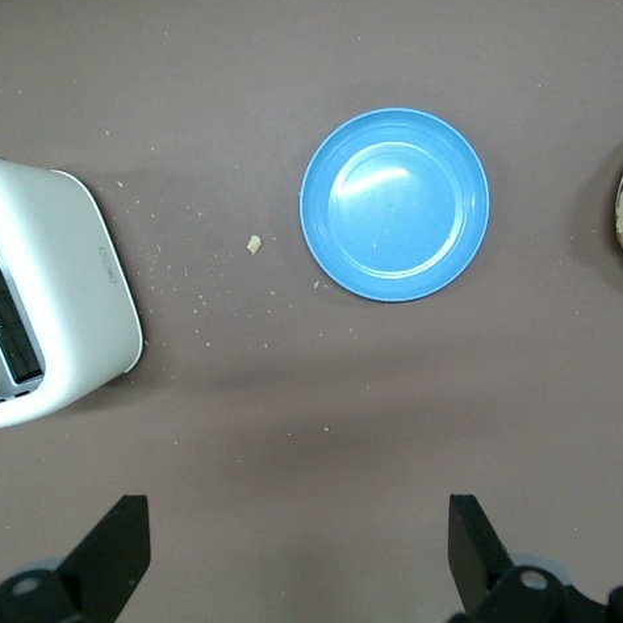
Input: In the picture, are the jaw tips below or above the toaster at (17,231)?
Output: below
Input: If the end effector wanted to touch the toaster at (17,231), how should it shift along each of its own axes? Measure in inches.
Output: 9.4 in left, 4.2 in up, 9.7 in forward
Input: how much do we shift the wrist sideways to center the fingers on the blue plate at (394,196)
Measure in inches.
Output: 3.0 in right
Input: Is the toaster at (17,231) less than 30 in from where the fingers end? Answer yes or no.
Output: yes
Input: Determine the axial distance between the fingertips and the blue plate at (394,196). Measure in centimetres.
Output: 39.3 cm
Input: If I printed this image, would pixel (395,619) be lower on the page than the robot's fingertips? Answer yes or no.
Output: yes
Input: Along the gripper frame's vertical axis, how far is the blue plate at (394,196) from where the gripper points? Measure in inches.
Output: 6.0 in up
